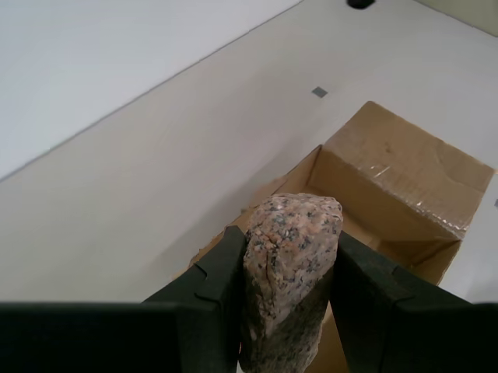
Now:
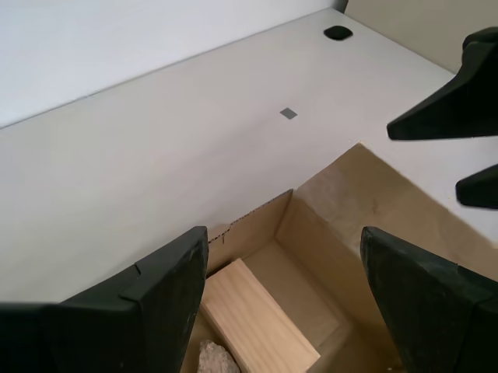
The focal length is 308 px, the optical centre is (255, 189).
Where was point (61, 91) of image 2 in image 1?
[122, 92]
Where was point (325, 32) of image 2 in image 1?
[347, 2]
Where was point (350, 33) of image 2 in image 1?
[372, 1]
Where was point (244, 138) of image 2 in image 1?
[281, 120]
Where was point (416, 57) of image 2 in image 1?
[441, 17]
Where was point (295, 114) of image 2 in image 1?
[326, 92]
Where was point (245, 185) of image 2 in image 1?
[287, 162]
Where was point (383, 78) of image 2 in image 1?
[406, 46]
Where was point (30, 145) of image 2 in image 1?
[106, 143]
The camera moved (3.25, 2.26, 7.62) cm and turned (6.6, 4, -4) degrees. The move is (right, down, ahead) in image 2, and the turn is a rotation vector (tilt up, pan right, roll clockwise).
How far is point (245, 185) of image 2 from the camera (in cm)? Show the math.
Same point in image 1: (287, 162)
Lens distortion: small
Corrected for the turn = (287, 162) rotated by (-6.6, -4, 4) degrees = (266, 199)
Parallax in x = 266 - 245 = 21 px
Pixels from centre = 266 - 255 = 11 px
Depth = (focal length * move right - pixels from centre * move ahead) / parallax = (308 * 3.25 - 11 * 7.62) / 21 = (1001 - 83.82) / 21 = 917.18 / 21 = 43.7 cm
